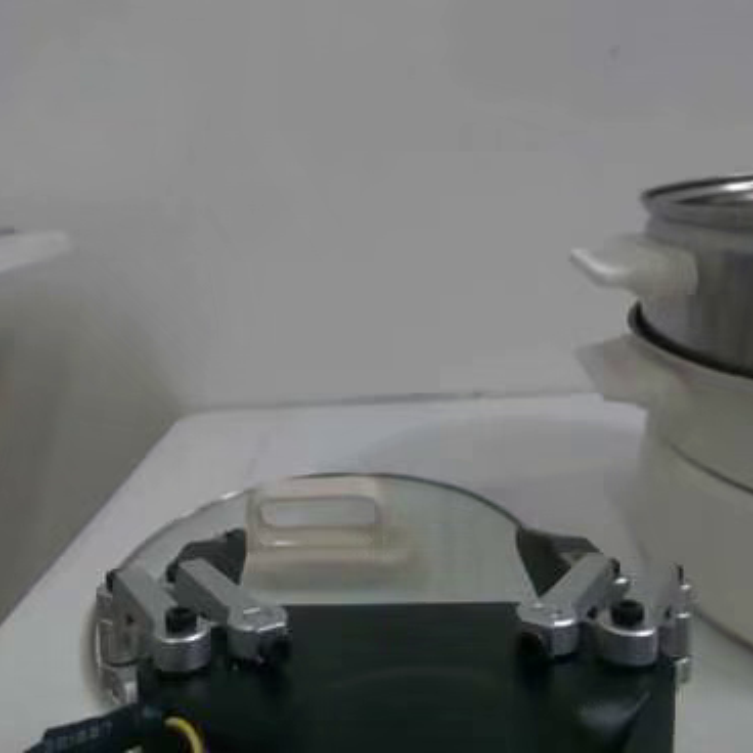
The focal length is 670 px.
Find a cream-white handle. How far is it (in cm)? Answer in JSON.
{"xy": [639, 264], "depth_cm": 32.4}
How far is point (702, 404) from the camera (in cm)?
32.2
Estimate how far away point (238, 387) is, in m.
0.738
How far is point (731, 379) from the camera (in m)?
0.298
